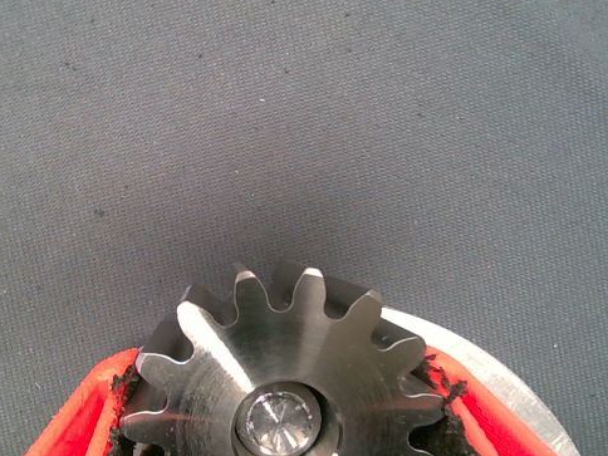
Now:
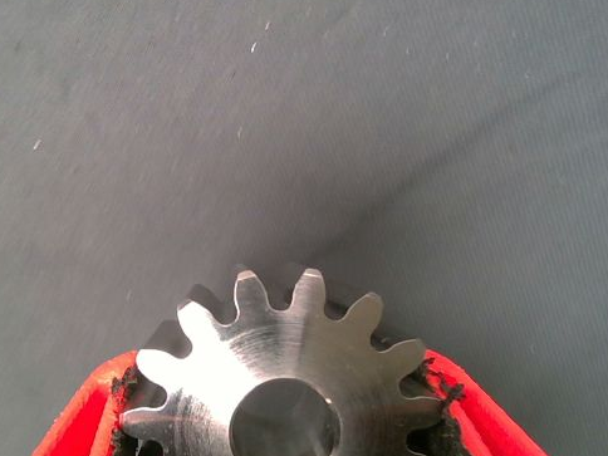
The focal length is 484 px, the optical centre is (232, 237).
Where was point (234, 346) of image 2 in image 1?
moved
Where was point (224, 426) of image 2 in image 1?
moved
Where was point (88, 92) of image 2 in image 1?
out of view
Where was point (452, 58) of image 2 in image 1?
out of view
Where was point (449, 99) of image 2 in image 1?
out of view
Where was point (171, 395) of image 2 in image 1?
moved
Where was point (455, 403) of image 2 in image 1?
on the gripper
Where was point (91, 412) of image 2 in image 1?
on the gripper
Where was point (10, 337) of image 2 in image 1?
out of view
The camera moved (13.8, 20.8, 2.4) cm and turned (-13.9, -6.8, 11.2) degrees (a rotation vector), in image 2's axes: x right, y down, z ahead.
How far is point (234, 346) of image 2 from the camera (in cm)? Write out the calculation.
In image 1: it moved, so can't triangulate
Depth by eye: about 7.4 cm
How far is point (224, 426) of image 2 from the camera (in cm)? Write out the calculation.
In image 1: it moved, so can't triangulate
Depth by eye: about 7.3 cm
